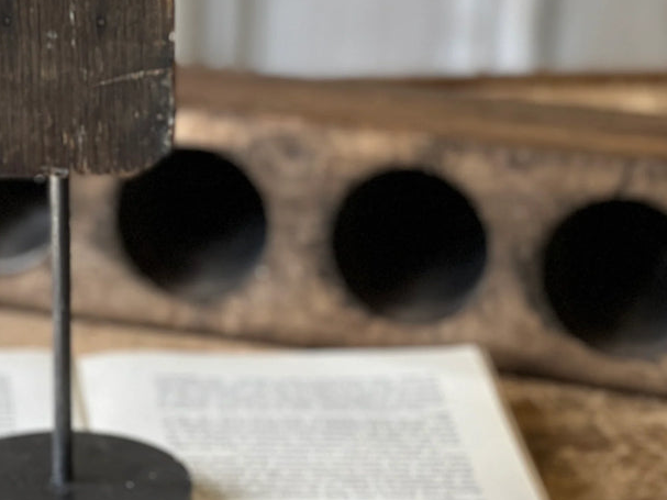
The z-distance from the camera to the surface at column 603, row 263 is 113.1 cm.
The z-distance from the camera to the metal rod at column 62, row 328 is 97.3 cm.
The distance between the lens and the surface at column 582, row 426 is 106.6 cm.
